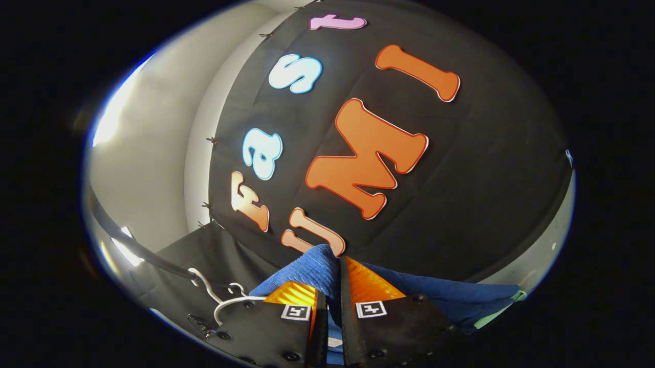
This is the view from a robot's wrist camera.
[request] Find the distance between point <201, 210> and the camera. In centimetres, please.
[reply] About 96.2 cm.
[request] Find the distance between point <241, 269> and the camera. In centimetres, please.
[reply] About 82.9 cm.
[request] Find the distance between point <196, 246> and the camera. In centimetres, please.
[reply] About 89.8 cm.
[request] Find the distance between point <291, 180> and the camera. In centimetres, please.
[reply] About 64.1 cm.
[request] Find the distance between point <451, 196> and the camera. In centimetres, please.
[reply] About 44.6 cm.
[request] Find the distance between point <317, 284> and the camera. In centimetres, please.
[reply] About 8.8 cm.
